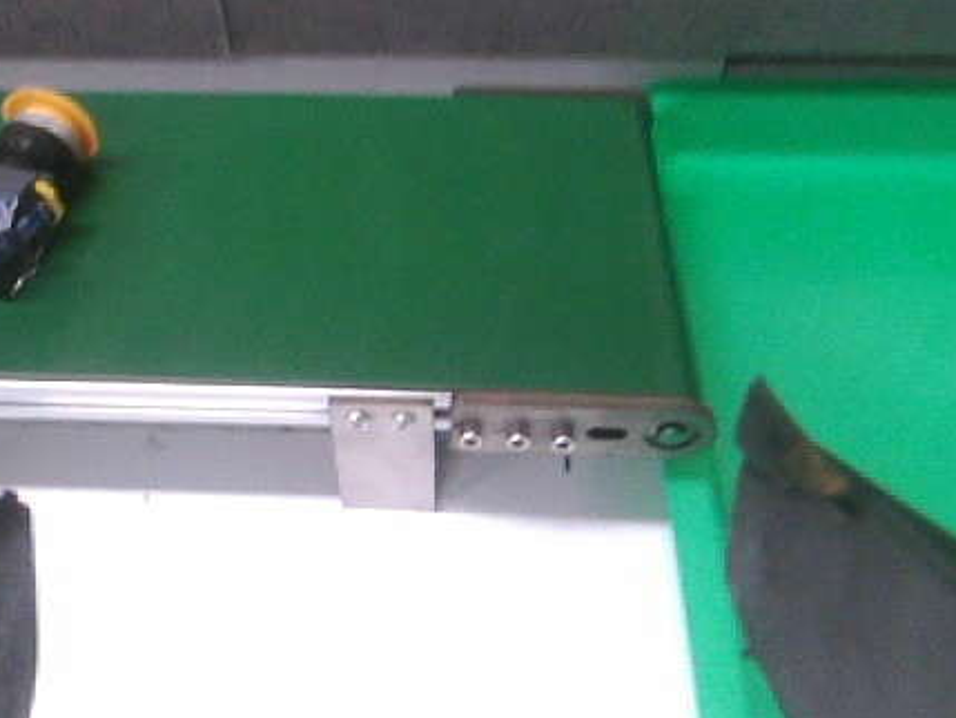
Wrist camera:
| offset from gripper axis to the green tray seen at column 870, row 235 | 8.5 inches right, 4.0 inches down |
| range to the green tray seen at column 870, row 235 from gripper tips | 16.5 inches |
